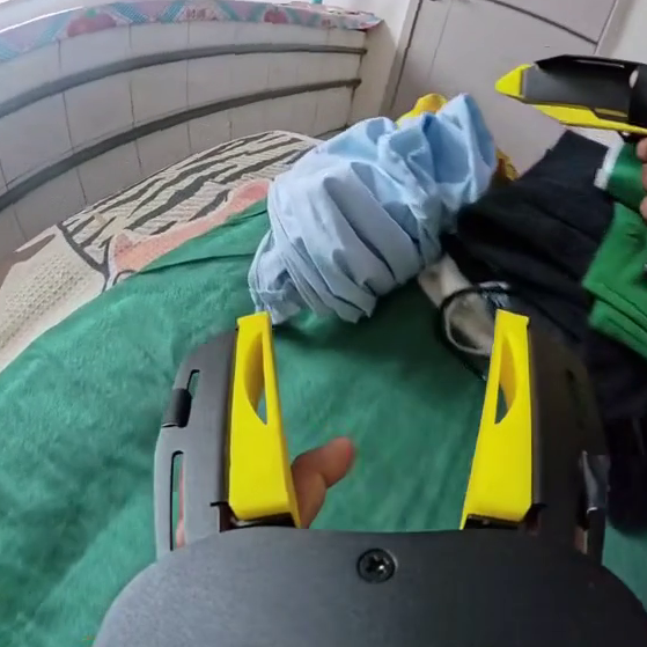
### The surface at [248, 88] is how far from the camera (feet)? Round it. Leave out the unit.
5

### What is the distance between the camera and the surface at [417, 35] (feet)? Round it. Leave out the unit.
6

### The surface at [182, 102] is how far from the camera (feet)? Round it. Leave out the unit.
4

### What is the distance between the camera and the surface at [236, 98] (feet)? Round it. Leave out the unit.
5

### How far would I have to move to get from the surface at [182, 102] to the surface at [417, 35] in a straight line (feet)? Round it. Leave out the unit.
6

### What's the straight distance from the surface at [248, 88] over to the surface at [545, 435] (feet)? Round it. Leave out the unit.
7

